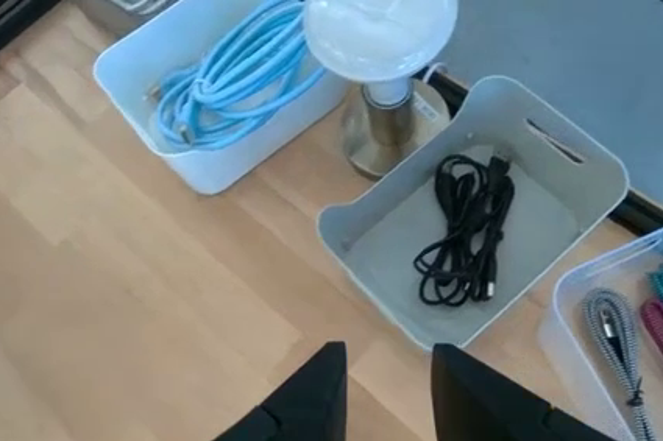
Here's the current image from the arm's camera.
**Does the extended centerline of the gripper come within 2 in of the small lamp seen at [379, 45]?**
No

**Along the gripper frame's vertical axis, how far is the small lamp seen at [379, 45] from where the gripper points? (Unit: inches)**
3.1 in up

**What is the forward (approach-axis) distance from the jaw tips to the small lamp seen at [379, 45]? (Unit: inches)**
9.4 in

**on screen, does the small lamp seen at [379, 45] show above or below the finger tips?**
Above

